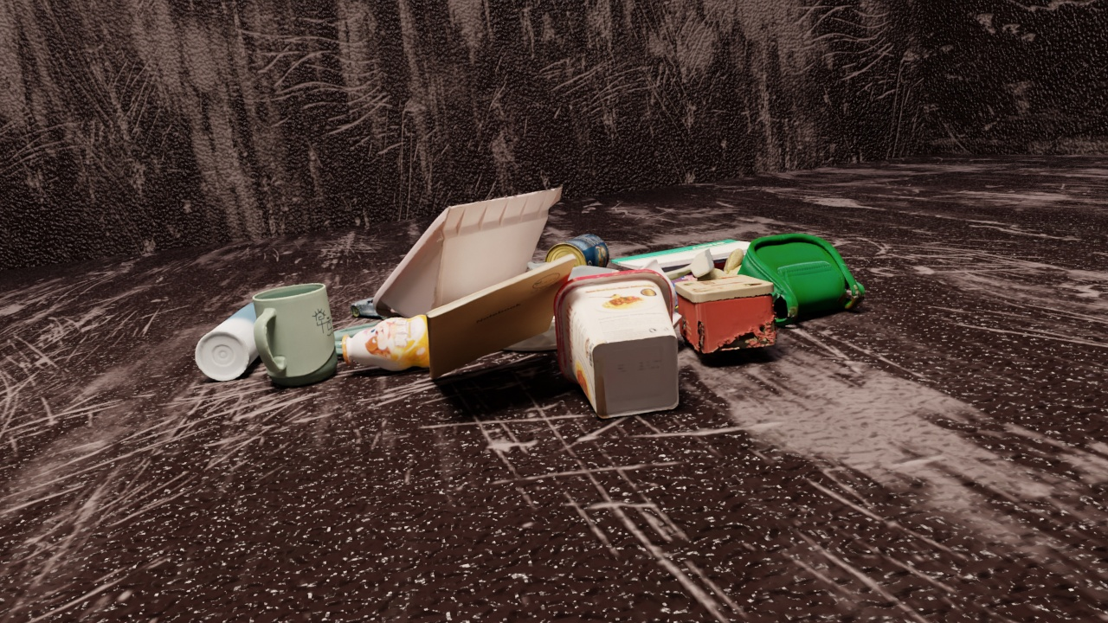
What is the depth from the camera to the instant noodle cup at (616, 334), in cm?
74.4
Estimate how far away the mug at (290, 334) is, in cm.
91.6
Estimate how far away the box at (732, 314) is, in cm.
88.2
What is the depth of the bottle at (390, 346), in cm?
92.5
